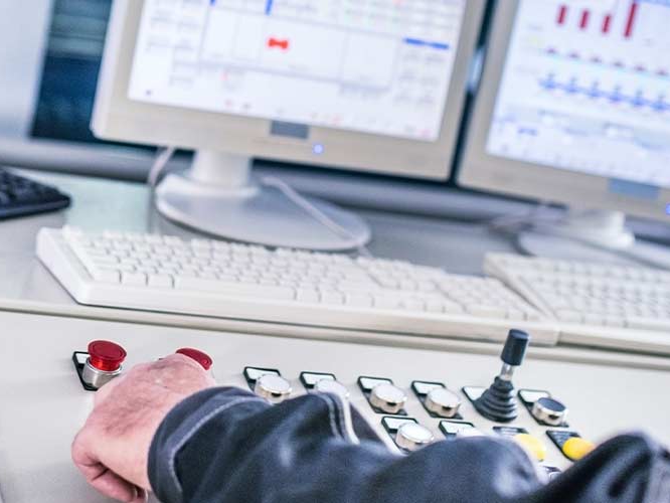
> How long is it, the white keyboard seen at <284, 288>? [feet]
1.5 feet
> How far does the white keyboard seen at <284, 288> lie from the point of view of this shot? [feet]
5.9 feet
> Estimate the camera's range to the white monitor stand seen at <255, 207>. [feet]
6.9 feet
